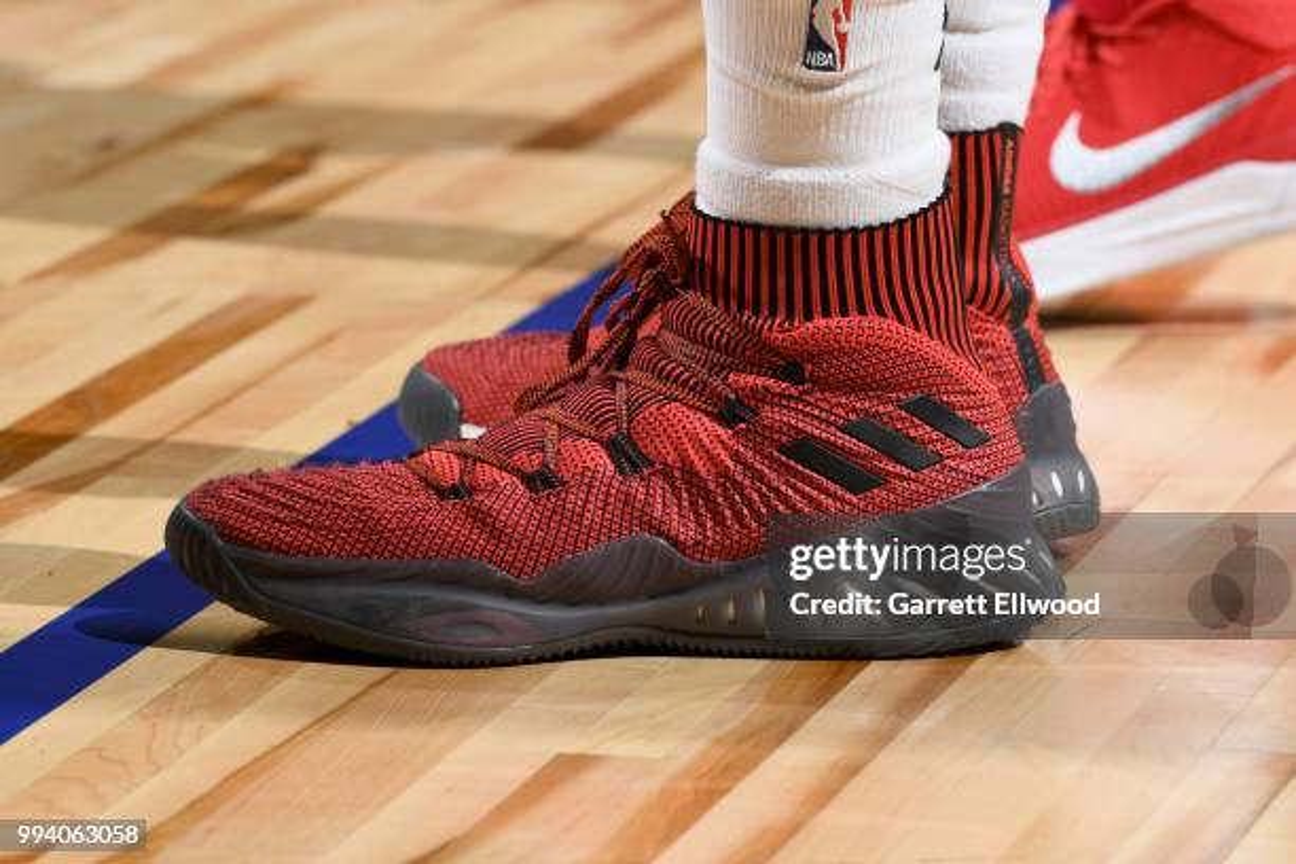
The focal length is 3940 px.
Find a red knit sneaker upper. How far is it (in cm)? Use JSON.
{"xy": [657, 441], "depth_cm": 145.3}
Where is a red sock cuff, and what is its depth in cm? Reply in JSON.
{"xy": [837, 272], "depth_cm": 143.2}
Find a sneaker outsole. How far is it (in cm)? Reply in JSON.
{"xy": [587, 627], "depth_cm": 145.9}
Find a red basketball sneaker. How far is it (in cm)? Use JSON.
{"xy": [682, 477], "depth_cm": 144.8}
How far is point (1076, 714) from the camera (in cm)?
141.5
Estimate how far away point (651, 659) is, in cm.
146.6
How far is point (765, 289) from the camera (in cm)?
144.0
